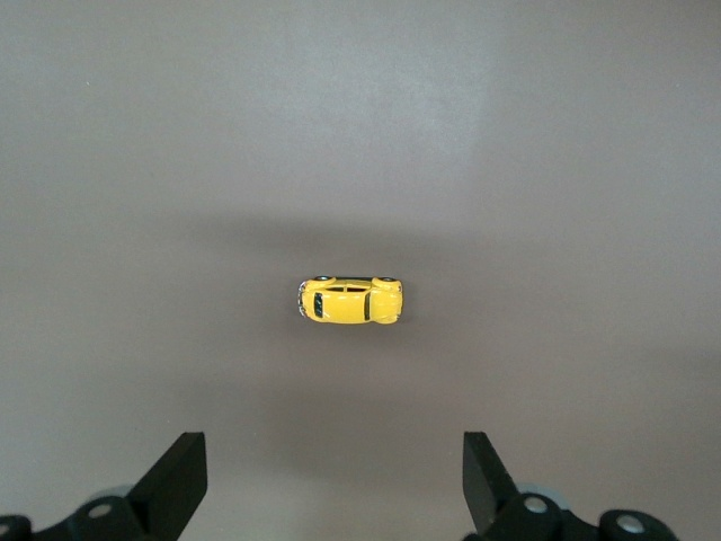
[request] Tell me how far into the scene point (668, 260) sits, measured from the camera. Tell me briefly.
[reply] From the viewpoint of this photo, point (668, 260) is 46.7 centimeters away.
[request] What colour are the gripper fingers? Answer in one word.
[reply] Black
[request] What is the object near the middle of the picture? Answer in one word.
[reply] Car
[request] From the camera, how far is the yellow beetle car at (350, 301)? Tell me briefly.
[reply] Measured from the camera, the yellow beetle car at (350, 301) is 43.8 centimeters away.
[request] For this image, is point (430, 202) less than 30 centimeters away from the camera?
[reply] No
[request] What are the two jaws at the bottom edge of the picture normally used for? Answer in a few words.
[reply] Gripping and picking up objects
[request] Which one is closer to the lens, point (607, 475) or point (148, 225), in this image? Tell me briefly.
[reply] Depth-wise, of point (607, 475) and point (148, 225), the nearer is point (148, 225).
